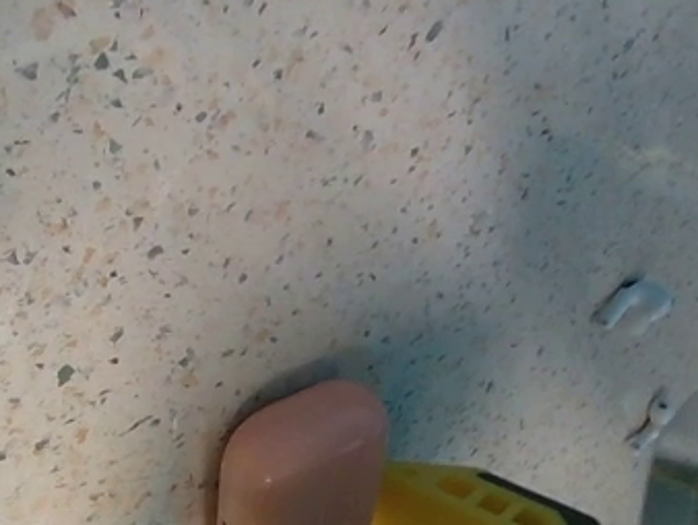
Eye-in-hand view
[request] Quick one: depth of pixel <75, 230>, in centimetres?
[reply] around 14.2 cm
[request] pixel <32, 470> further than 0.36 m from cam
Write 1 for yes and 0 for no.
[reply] 0
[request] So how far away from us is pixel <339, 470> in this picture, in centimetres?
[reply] around 20.2 cm
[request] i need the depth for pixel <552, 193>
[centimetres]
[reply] around 24.2 cm
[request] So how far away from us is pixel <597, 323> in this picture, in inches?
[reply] around 12.1 in
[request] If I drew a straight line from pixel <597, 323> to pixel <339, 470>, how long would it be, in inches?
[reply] around 5.7 in
